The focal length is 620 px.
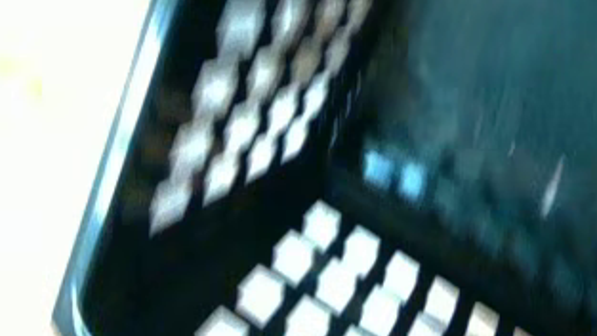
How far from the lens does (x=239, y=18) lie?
0.099 m

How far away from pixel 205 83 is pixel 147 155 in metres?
0.014

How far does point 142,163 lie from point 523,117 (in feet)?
0.302

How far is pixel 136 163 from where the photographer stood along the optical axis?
97 mm

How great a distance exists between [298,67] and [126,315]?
5.7 centimetres

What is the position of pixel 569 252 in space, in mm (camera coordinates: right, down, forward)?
(71, 22, 152)

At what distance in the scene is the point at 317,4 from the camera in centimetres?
11.9

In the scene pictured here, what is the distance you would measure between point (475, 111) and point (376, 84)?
0.026m

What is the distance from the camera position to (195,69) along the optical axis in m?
0.097

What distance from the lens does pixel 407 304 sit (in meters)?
0.148

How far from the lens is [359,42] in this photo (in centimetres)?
14.7

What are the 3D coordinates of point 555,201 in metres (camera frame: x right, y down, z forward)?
(0.065, 0.008, 0.149)

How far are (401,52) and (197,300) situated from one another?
3.02 inches

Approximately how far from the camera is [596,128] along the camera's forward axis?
0.139m

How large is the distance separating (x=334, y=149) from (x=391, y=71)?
0.027m

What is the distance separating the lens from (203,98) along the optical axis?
0.339 feet

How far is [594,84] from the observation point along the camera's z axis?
0.447 feet

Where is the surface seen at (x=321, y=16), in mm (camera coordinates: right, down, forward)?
(5, -30, 124)
